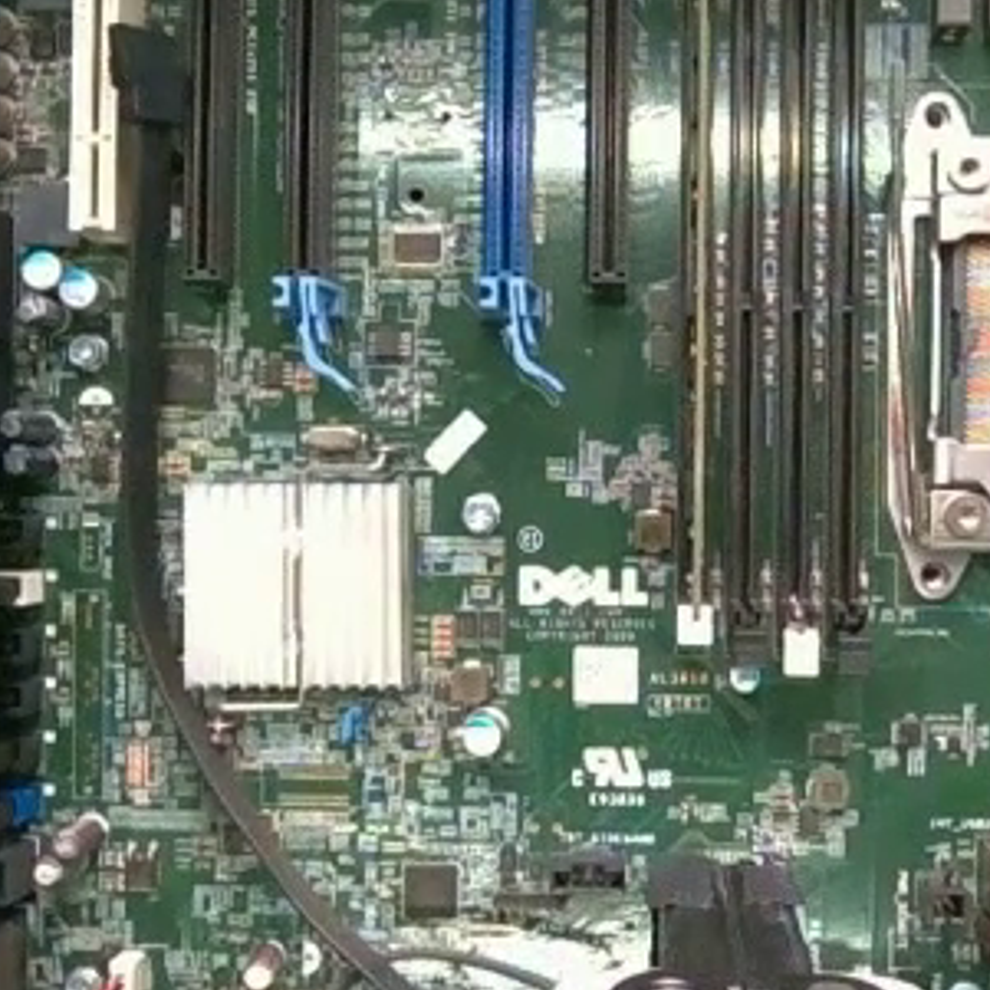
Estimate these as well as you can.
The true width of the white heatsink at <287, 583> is 4.5 cm.
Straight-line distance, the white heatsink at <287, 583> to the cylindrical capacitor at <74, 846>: 6.8 cm.
